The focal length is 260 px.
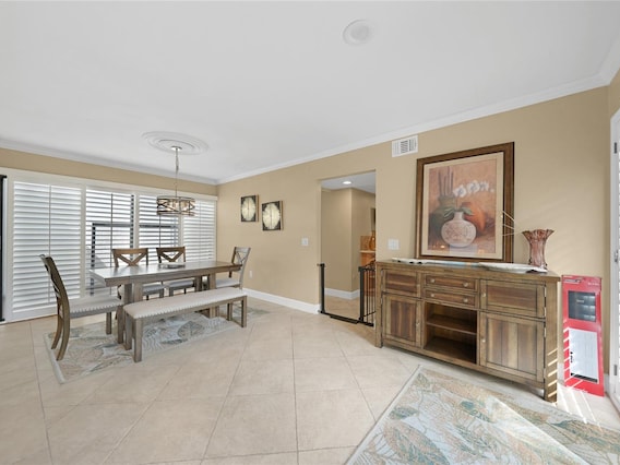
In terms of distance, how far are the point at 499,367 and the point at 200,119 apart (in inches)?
145

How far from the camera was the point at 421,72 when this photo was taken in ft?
6.80

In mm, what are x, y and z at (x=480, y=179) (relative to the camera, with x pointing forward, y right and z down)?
(2560, 1685, -522)

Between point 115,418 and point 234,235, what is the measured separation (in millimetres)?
3985

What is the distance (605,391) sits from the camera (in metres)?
1.99

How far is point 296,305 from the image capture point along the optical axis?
4320 mm

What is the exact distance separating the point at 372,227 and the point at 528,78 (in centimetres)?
387

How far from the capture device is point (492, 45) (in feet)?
5.76

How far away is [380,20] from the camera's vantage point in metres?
1.57

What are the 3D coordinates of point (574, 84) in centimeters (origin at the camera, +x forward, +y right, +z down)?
(212, 217, -121)

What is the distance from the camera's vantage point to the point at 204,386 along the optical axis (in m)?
2.10

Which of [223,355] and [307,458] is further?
[223,355]

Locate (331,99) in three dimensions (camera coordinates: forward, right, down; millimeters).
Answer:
(2495, 205, -1265)

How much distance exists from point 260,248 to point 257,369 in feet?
9.22

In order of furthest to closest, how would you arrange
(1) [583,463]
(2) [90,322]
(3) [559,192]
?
1. (2) [90,322]
2. (3) [559,192]
3. (1) [583,463]

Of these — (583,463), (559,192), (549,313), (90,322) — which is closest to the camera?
(583,463)

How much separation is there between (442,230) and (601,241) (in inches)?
45.7

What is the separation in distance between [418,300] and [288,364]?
1.38 m

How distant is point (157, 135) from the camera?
3.31 m

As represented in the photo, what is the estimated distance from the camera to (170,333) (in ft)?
10.5

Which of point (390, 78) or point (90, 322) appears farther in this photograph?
point (90, 322)

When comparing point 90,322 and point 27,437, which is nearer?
point 27,437

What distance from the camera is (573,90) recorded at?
2143 mm
